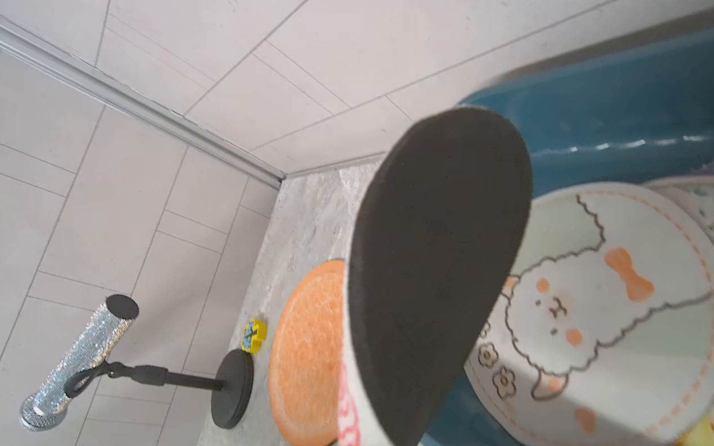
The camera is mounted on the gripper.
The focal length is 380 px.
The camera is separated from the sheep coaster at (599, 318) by 9.4 in.
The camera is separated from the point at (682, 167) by 9.6 in.
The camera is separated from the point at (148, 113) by 25.9 in.
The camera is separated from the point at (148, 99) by 25.8 in.
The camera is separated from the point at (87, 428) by 25.1 in.
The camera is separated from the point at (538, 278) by 10.9 in.
